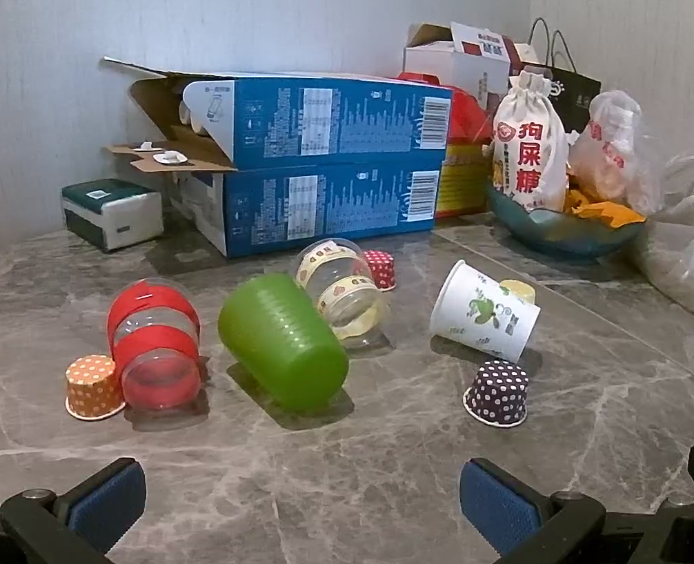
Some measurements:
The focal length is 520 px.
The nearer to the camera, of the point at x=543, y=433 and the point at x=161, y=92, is the point at x=543, y=433.
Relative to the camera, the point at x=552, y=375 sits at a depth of 39.4 centimetres.
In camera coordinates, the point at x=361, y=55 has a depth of 83.1 centimetres.
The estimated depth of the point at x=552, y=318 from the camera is 48.8 centimetres.
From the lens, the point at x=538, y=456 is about 30.7 centimetres away.
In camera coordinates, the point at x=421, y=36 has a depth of 85.7 centimetres.
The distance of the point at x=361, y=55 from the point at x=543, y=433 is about 71.1 centimetres.
